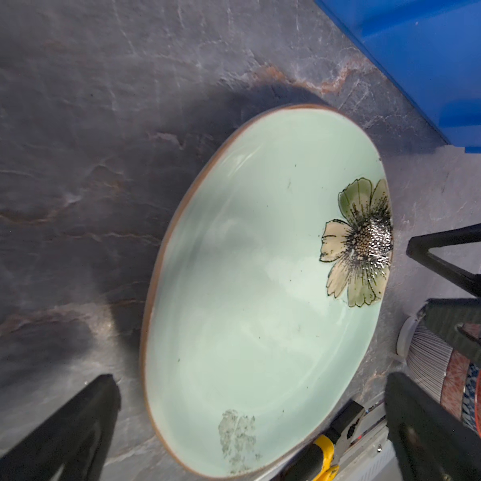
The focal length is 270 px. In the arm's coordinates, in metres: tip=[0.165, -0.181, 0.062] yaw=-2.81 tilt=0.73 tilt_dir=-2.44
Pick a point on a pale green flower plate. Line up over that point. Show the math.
Pale green flower plate: at (271, 273)
Going straight down, the gripper lands at: (186, 339)
Offset right in the picture ≈ 0.056 m
Offset up in the picture ≈ 0.016 m
Picture right, in the arm's axes = (cos(yaw), sin(yaw)) = (cos(-2.81), sin(-2.81)) = (-0.946, -0.326)
Picture up, in the arm's axes = (-sin(yaw), cos(yaw)) = (0.326, -0.946)
Move = offset right × picture right + offset up × picture up = 0.056 × (-0.946, -0.326) + 0.016 × (0.326, -0.946) = (-0.048, -0.033) m
Target = tip + move = (0.165, -0.181) + (-0.048, -0.033) = (0.117, -0.214) m
Distance to move = √((-0.048)² + (-0.033)²) = 0.058 m
Lined up already (within 0.02 m)? 0.058 ≥ 0.02, so no
